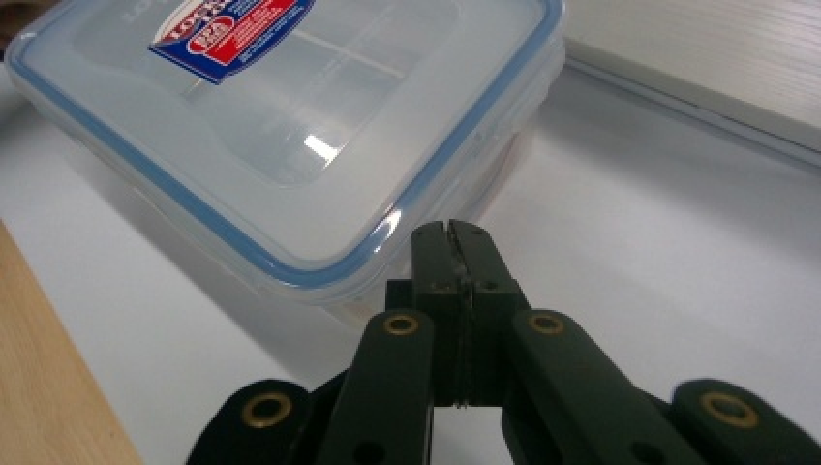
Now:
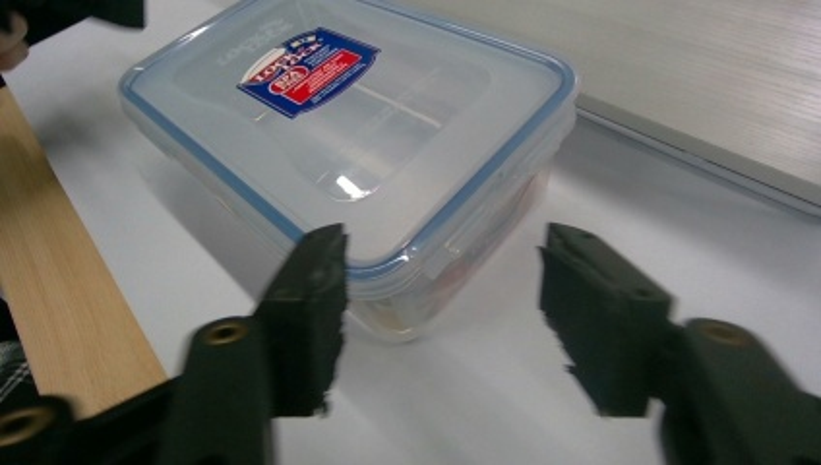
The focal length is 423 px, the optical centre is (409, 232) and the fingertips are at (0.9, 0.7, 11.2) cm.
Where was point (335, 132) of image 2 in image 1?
[273, 96]
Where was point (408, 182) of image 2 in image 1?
[367, 153]
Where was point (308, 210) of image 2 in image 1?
[245, 200]
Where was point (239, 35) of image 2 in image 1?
out of view
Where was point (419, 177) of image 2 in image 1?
[380, 145]
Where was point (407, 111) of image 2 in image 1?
[361, 60]
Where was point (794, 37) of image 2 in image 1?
out of view
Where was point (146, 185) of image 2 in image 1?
[79, 176]
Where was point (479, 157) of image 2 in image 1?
[452, 117]
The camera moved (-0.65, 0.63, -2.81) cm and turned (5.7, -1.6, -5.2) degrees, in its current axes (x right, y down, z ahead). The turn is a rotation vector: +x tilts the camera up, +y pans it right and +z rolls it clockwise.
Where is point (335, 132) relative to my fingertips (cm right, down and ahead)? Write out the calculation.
In image 1: (273, 96)
Lens distortion: small
Without the rotation = (273, 96) rotated by (-5.7, 1.6, 5.2) degrees = (300, 131)
Disparity in x = 300 - 335 = -35 px
Pixels from centre = 300 - 409 = -109 px
Depth = (focal length · move right - pixels from centre · move ahead) / disparity = (423 · (-0.65) - (-109) · (-2.81)) / (-35) = (-274.95 - 306.29) / (-35) = -581.24 / (-35) = 16.6 cm
Right of the camera = (x - centre x) · depth / focal length = (335 - 409) · 16.6 / 423 = -2.9 cm
Down from the camera = (y - centre y) · depth / focal length = (132 - 232) · 16.6 / 423 = -3.9 cm
From the fingertips = (right, down, depth) - fingertips = (-2.9, -3.9, 16.6) - (0.9, 0.7, 11.2) = (-3.8, -4.6, 5.4) cm
Would the fingertips close on that exact spot? no
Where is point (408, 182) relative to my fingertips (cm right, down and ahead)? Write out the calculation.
In image 1: (367, 153)
Lens distortion: small
Without the rotation = (367, 153) rotated by (-5.7, 1.6, 5.2) degrees = (385, 193)
Disparity in x = 385 - 408 = -23 px
Pixels from centre = 385 - 409 = -24 px
Depth = (focal length · move right - pixels from centre · move ahead) / disparity = (423 · (-0.65) - (-24) · (-2.81)) / (-23) = (-274.95 - 67.44) / (-23) = -342.39 / (-23) = 14.9 cm
Right of the camera = (x - centre x) · depth / focal length = (408 - 409) · 14.9 / 423 = 0.0 cm
Down from the camera = (y - centre y) · depth / focal length = (182 - 232) · 14.9 / 423 = -1.8 cm
From the fingertips = (right, down, depth) - fingertips = (0.0, -1.8, 14.9) - (0.9, 0.7, 11.2) = (-0.9, -2.5, 3.7) cm
Would the fingertips close on that exact spot? no
